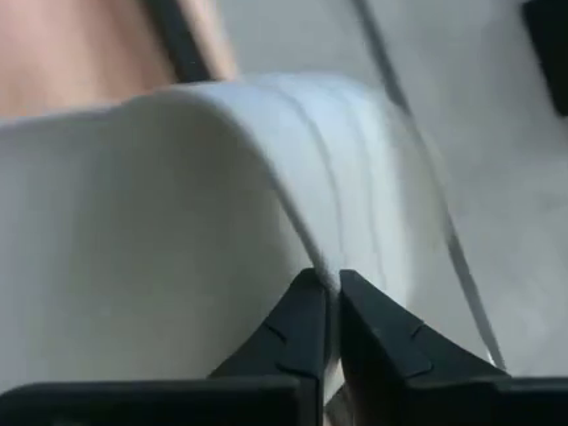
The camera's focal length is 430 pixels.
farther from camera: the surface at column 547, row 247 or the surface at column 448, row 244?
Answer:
The surface at column 547, row 247 lies farther out.
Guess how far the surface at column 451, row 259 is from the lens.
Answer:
The depth is 1.65 metres.
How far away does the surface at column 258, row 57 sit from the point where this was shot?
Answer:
Its depth is about 1.27 metres.
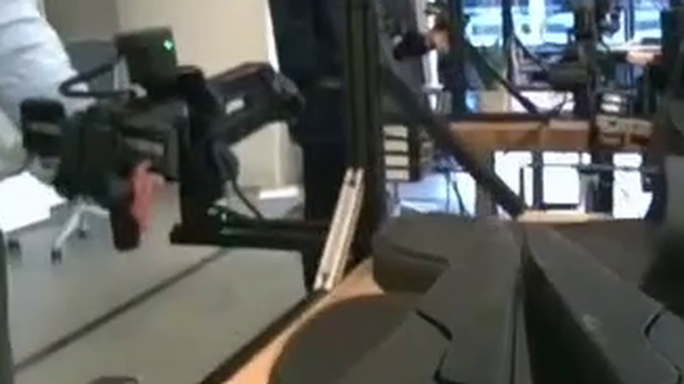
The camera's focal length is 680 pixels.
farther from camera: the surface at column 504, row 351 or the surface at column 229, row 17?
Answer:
The surface at column 229, row 17 lies farther out.
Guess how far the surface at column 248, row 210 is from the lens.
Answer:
The depth is 0.97 metres.
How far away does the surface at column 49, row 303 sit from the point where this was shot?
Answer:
Its depth is about 2.96 metres.
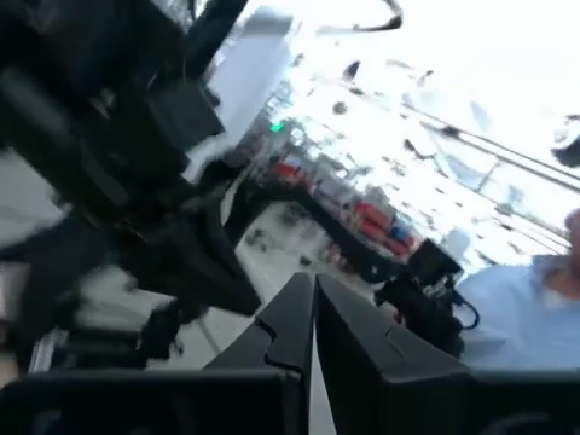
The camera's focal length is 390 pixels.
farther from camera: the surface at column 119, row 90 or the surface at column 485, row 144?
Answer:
The surface at column 485, row 144 lies farther out.
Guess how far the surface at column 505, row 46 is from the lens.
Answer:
The depth is 3.43 metres.
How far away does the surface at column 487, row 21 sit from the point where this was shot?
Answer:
Its depth is about 3.43 metres.
